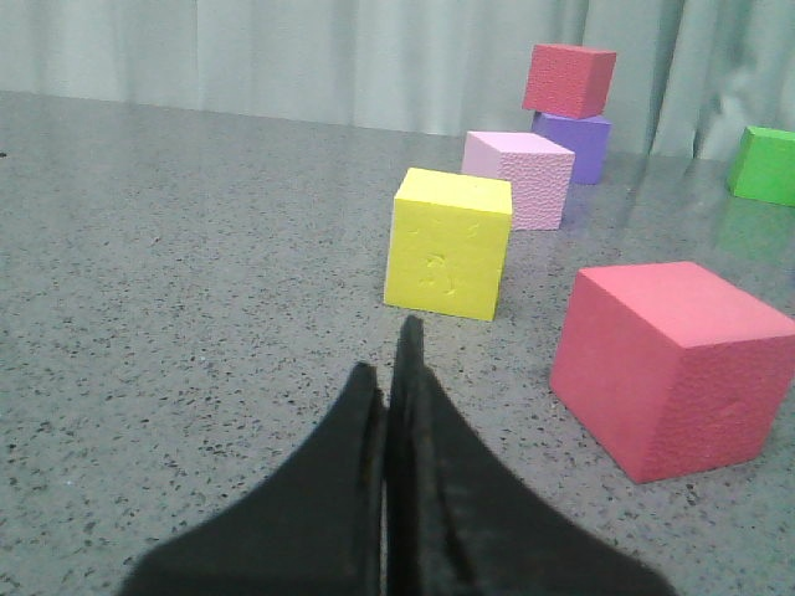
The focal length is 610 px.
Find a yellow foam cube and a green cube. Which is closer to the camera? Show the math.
Yellow foam cube: at (451, 217), depth ≈ 30.3 cm
Green cube: at (763, 173), depth ≈ 59.1 cm
Compare the depths: 30.3 < 59.1
Closer: yellow foam cube
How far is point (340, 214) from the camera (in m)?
0.451
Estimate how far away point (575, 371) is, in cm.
25.2
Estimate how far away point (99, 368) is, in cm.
25.5
